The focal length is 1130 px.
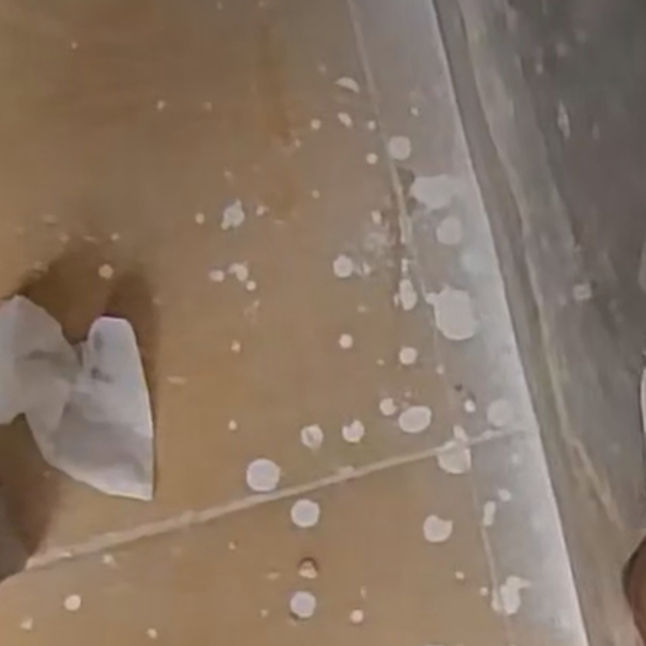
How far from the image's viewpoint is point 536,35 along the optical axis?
561mm

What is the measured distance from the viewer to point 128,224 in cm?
69.7

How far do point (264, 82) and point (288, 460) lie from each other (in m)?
0.24

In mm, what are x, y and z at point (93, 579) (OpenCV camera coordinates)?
(-139, 156, 689)

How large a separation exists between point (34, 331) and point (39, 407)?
0.05 m

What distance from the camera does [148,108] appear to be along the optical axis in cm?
69.7

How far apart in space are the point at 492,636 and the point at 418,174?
0.30 m

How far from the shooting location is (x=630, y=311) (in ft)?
1.74

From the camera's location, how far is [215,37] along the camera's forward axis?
0.70m

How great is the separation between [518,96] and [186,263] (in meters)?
0.23

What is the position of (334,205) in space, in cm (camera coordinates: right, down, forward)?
(0.7, -7.4, 70.9)

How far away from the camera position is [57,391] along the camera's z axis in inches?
26.40

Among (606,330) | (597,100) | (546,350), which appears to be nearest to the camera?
(597,100)

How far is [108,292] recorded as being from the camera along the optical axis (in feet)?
2.27

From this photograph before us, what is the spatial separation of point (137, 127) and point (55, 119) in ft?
0.16

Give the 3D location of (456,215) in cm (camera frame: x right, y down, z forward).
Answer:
(8.5, -6.8, 71.6)

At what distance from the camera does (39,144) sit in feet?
2.27

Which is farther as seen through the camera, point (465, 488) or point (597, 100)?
point (465, 488)

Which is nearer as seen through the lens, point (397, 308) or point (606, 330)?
point (606, 330)

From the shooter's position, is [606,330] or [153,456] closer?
[606,330]

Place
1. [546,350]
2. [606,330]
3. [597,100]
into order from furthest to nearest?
[546,350] → [606,330] → [597,100]

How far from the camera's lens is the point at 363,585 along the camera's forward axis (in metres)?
0.71

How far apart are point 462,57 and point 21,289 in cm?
30.0
